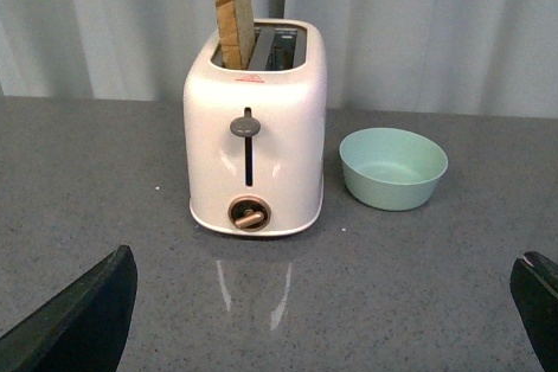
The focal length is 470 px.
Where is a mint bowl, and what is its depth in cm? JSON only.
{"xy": [393, 170], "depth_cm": 57.8}
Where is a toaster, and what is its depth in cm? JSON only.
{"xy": [255, 142], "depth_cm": 39.4}
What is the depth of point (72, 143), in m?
0.63
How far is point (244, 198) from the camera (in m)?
0.42
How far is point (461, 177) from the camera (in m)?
0.58
